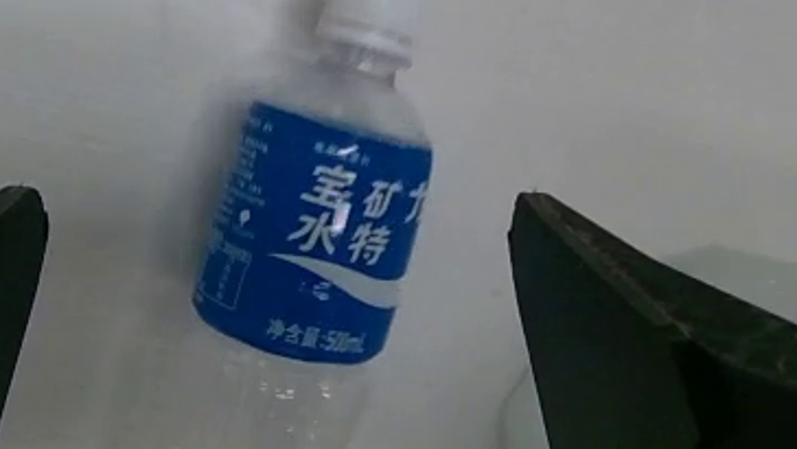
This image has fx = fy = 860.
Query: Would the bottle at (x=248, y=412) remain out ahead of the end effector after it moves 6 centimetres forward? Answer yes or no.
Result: No
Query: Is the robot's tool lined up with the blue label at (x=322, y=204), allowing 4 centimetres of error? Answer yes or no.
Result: No
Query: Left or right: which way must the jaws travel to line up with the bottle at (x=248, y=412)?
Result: Left
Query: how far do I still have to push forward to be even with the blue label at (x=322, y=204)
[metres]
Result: 0.053 metres
